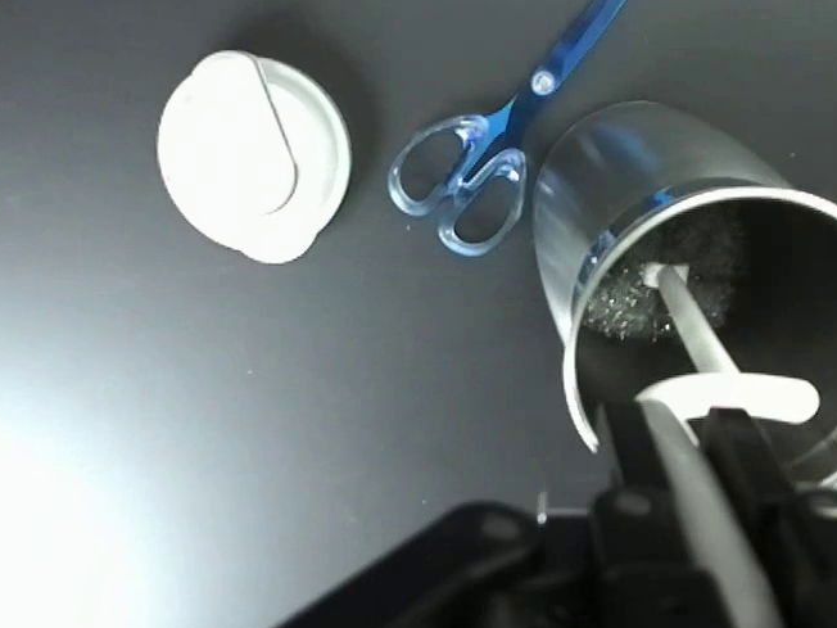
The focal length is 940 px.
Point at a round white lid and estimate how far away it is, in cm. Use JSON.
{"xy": [253, 158], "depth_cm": 42.9}
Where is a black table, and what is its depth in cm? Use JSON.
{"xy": [403, 398], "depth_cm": 48.3}
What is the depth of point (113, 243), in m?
0.46
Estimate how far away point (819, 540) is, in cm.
12.0
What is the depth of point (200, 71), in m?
0.42
